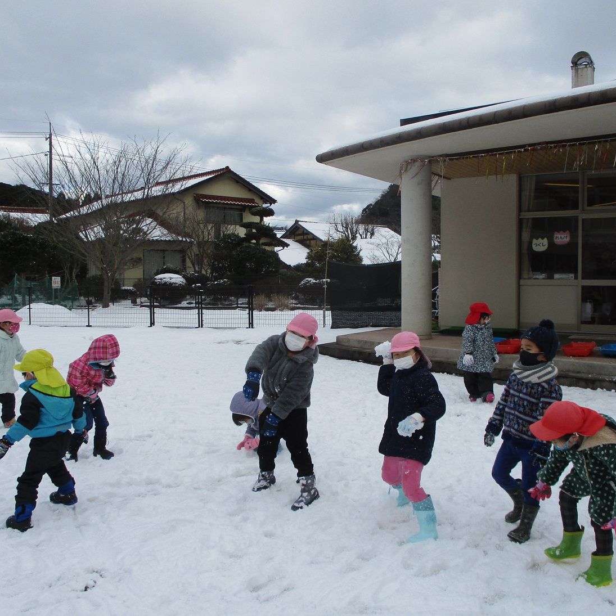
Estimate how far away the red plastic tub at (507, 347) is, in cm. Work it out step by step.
Edge pixels: (495, 345), (520, 345)
Real size ~ 39.0 cm
Size in the image = 520 - 495 = 25 px
Focal length ~ 570 px
Distance from the camera = focal length * real size / size in the image = 570 * 39.0 / 25 = 889.2 cm
